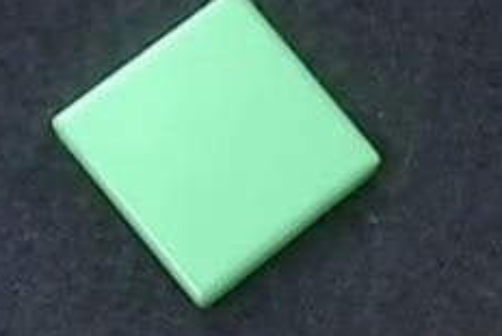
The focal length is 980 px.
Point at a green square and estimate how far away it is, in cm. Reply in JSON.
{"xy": [217, 148], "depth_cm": 14.0}
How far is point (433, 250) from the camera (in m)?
0.149
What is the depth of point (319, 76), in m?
0.151
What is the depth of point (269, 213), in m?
0.139
